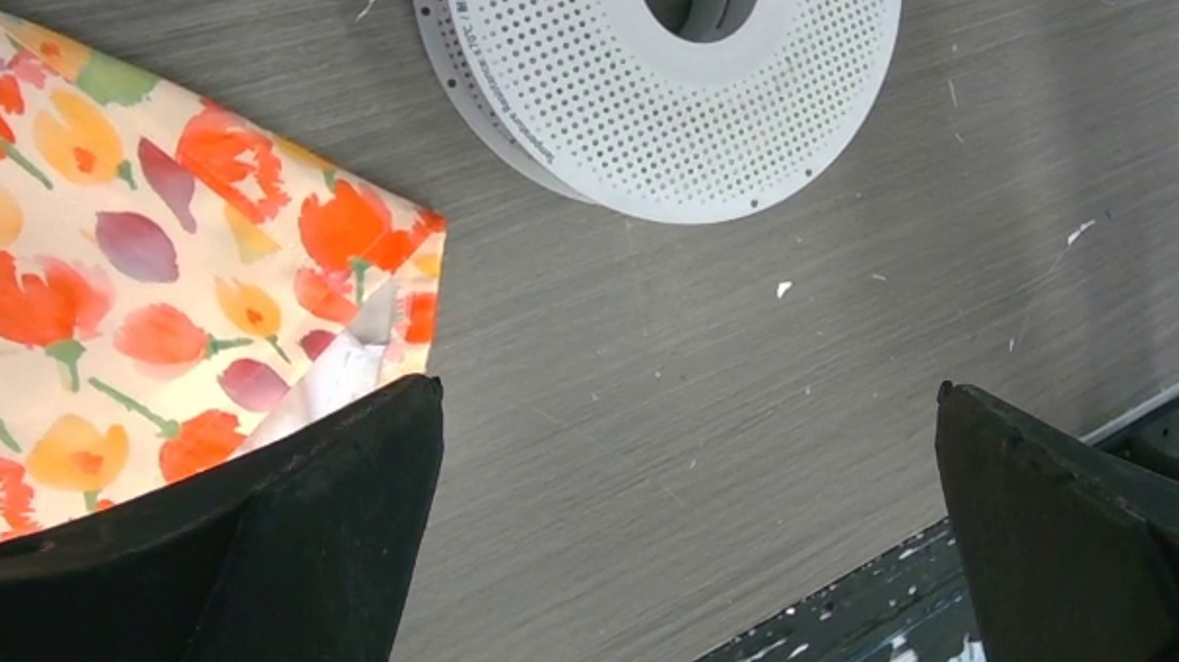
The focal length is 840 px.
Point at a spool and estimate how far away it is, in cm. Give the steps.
Location: (674, 123)
Edges: (420, 20), (898, 20)
Size in the image = 898 - 420 = 478 px
Actual size ≈ 20.5 cm
Distance = focal length * actual size / size in the image = 840 * 20.5 / 478 = 36.0 cm
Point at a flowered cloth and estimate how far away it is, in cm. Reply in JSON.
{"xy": [136, 255], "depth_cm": 30.4}
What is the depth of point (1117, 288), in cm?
58.6
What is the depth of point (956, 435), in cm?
13.5
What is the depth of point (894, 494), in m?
0.523
